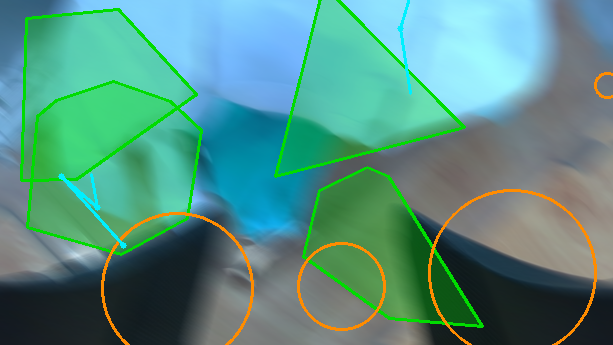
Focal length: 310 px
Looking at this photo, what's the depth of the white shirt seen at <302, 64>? 0.18 m
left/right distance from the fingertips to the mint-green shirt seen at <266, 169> 0.03 m to the left
